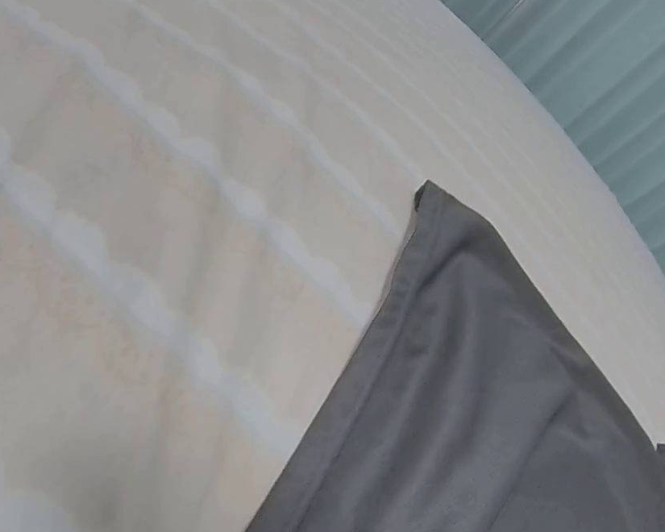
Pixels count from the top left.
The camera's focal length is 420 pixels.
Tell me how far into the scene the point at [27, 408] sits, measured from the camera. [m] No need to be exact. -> 0.10
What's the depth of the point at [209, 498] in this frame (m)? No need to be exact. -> 0.11
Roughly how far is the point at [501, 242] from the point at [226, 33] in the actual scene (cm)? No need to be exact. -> 24
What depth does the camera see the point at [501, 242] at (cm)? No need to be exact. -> 30
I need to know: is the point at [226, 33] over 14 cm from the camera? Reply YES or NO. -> YES
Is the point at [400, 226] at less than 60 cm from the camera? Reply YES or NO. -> YES
